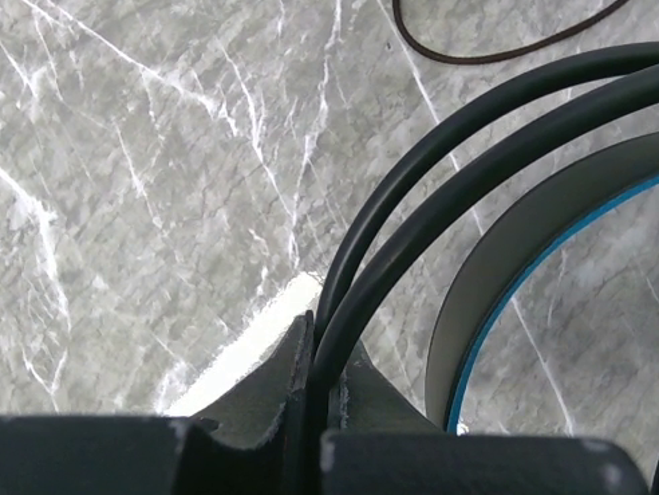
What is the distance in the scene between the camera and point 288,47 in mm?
330

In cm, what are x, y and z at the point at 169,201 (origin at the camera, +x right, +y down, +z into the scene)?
(-10.0, -2.8, 33.3)

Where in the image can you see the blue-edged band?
[535,246]

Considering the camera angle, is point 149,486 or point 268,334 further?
point 268,334

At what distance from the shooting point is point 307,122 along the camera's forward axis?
0.33 meters

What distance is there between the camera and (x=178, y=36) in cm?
33.9

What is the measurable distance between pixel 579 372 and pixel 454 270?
0.310 feet

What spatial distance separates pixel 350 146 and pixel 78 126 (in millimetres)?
175

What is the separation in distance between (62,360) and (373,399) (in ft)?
1.01

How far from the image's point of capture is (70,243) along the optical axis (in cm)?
34.0

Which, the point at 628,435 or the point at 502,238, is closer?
the point at 502,238

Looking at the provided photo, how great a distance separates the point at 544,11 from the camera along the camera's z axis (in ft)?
1.02

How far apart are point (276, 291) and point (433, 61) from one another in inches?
6.66

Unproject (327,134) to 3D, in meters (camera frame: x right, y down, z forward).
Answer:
(-0.001, -0.068, 0.324)

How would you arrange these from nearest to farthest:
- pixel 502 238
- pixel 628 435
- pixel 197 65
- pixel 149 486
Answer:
pixel 149 486 < pixel 502 238 < pixel 628 435 < pixel 197 65

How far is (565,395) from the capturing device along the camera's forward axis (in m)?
0.30

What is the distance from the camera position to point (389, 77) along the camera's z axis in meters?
0.32

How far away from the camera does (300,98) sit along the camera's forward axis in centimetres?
32.7
